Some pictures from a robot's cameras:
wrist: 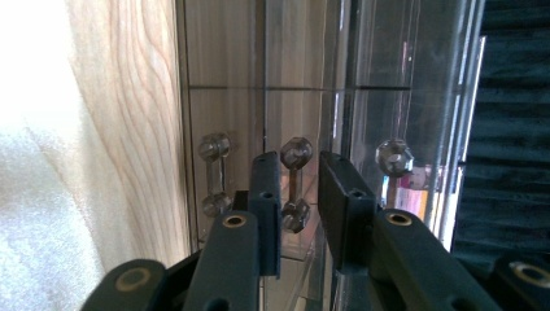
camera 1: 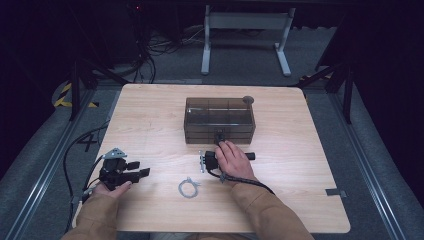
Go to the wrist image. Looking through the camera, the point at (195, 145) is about 0.122 m away.
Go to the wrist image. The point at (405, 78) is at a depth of 0.095 m.
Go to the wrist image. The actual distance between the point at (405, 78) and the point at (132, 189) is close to 0.102 m.
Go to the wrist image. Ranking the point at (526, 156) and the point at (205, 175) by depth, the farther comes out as the point at (526, 156).
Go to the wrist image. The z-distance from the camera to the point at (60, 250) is 0.077 m.
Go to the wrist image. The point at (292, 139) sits 0.097 m from the camera.
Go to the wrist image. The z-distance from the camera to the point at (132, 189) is 0.101 m.
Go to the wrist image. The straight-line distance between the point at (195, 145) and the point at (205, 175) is 0.014 m.
